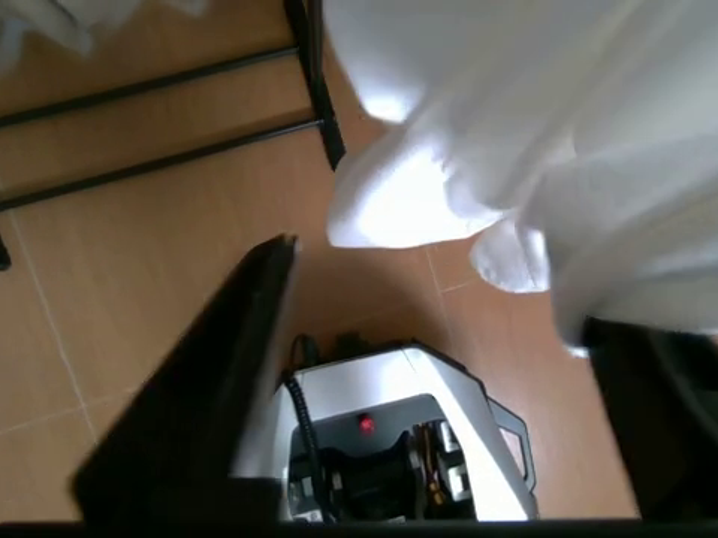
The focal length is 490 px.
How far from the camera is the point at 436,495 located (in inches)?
39.67

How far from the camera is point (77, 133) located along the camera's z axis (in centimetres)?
106.7

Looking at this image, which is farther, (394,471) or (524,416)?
(524,416)

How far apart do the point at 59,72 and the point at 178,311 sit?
0.556 meters

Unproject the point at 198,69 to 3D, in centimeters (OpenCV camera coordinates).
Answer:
(-34.8, -43.6, 109.2)

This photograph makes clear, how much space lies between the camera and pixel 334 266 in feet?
3.747

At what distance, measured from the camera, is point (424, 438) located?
0.995m

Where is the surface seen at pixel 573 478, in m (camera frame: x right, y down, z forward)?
(0.553, 0.541, 1.226)

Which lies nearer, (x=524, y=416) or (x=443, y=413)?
(x=443, y=413)

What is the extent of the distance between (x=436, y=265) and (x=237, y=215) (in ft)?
1.548

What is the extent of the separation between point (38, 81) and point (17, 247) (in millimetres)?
352

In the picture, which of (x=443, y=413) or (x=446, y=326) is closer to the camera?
(x=443, y=413)

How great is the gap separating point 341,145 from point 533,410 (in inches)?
31.49

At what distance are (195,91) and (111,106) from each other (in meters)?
0.175

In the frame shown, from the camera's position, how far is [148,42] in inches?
42.74

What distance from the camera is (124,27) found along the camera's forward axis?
1.083 meters

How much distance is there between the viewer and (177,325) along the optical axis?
44.46 inches

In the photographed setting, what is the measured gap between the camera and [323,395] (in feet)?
2.926

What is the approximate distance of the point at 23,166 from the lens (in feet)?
3.449

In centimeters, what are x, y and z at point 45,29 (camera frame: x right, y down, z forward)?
(-59.4, -45.7, 97.1)

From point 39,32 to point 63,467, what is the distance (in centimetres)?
93.1
